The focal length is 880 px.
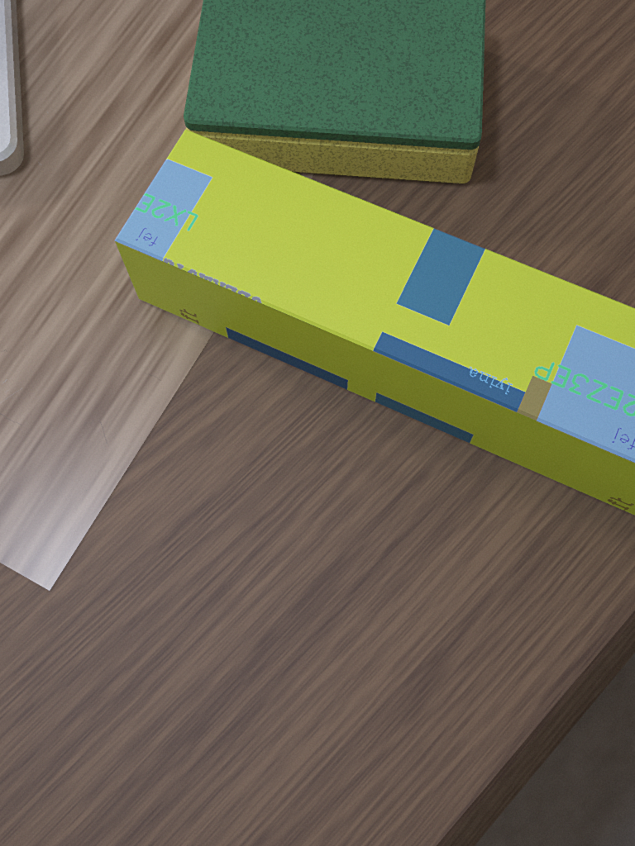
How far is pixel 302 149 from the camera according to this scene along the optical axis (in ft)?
1.07

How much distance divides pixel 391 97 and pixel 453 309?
3.79 inches

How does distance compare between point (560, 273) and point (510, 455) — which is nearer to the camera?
point (510, 455)

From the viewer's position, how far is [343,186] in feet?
1.12

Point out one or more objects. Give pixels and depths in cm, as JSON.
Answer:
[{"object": "sponge", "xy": [343, 84], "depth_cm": 32.3}]

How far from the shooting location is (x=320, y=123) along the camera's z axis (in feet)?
1.04

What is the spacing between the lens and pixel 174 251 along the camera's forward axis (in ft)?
0.93

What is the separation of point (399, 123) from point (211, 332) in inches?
3.99

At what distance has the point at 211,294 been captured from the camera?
28.9 centimetres

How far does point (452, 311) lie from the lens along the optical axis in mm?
275

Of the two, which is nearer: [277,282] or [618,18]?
[277,282]

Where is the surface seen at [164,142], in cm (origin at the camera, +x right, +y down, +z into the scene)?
(-6.1, -11.1, 34.8)

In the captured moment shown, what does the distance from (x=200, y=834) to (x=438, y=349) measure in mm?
163

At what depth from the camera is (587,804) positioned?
2.294 ft

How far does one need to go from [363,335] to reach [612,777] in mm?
570

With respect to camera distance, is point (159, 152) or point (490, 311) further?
point (159, 152)

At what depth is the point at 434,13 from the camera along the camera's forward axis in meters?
0.33

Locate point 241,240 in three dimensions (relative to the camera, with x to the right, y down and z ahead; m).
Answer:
(-0.024, -0.059, 0.284)
